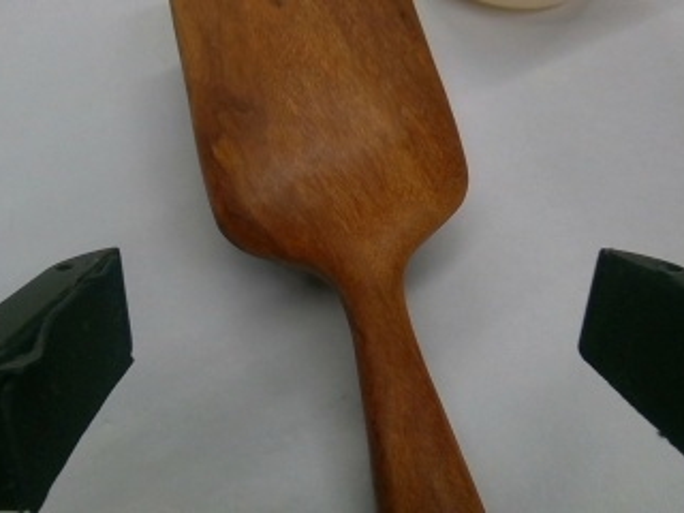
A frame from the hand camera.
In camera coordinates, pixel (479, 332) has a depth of 6 in.
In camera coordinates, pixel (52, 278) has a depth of 3 in.
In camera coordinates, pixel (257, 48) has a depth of 6 in.
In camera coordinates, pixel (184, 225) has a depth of 7 in.
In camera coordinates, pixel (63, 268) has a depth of 3 in.
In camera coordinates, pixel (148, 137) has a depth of 7 in.
